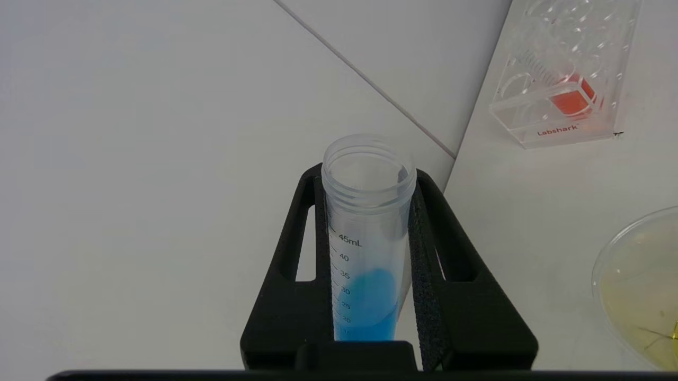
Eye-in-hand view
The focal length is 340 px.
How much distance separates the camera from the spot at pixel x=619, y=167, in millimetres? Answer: Roughly 287 millimetres.
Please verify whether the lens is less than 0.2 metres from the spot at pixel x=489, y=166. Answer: No.
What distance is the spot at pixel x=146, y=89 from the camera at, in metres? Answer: Looks like 0.272 metres.
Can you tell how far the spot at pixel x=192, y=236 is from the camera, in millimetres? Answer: Around 290 millimetres.
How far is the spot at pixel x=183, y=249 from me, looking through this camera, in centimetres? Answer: About 28.6 centimetres.
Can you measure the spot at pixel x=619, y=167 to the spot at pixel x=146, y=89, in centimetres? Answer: I'd say 39.8 centimetres.
